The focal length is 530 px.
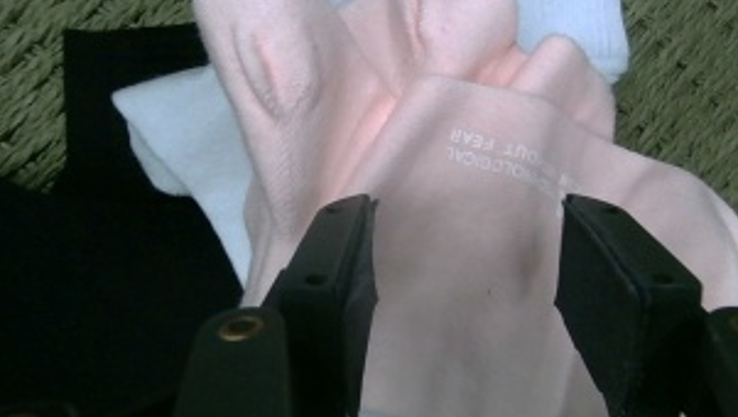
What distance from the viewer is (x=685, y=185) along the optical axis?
5.03 inches

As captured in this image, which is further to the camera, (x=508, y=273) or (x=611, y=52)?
(x=611, y=52)

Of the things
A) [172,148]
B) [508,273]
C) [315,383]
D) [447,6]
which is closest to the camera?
[315,383]

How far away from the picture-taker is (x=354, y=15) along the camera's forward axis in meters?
0.13

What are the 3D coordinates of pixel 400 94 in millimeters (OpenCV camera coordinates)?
(7, -26, 120)

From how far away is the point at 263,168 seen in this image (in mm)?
97

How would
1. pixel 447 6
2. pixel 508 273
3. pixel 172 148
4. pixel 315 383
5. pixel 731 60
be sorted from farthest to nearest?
1. pixel 731 60
2. pixel 172 148
3. pixel 447 6
4. pixel 508 273
5. pixel 315 383

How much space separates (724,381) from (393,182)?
0.198ft

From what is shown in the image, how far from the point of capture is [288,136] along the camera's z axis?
0.333 ft

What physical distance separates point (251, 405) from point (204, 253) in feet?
0.35

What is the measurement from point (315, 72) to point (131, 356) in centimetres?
10.6

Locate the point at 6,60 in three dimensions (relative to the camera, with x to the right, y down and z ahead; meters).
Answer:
(-0.112, -0.046, 0.175)

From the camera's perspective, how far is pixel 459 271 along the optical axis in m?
0.10

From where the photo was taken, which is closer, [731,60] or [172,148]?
[172,148]

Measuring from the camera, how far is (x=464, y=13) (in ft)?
0.39

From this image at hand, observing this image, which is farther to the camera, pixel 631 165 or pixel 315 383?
pixel 631 165

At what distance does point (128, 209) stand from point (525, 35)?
0.13m

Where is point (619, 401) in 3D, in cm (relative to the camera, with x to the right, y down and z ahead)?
(3.5, 2.7, 7.2)

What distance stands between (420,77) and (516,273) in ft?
0.16

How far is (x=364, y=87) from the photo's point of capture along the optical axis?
0.12m

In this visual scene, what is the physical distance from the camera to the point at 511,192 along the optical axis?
0.365 ft

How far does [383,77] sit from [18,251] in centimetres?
11.2

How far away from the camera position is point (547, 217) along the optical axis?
101 mm
